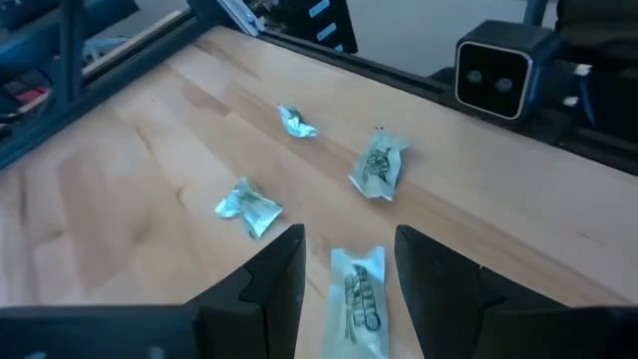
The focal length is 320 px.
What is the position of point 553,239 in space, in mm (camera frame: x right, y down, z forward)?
(111, 27, 153)

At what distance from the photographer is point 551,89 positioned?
174 millimetres

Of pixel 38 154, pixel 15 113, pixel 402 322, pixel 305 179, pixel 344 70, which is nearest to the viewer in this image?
pixel 402 322

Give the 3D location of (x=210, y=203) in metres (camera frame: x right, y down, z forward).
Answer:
(-0.083, 0.016, 0.241)

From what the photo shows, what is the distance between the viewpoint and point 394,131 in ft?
0.75

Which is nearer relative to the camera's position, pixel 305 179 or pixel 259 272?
pixel 259 272

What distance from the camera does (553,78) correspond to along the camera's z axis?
0.17m

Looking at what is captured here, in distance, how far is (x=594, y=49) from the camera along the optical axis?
413 millimetres

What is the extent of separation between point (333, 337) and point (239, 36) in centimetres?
38.8

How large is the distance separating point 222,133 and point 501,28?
0.743 ft

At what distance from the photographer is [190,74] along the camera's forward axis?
0.39 meters

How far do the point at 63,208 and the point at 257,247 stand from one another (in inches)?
8.75

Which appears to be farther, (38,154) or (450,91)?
(38,154)

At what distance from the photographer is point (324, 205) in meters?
0.21

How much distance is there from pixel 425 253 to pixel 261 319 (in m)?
0.05

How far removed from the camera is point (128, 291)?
21.4 centimetres

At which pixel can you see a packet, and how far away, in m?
[360,293], 0.159 m

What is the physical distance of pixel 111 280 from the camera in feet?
0.74
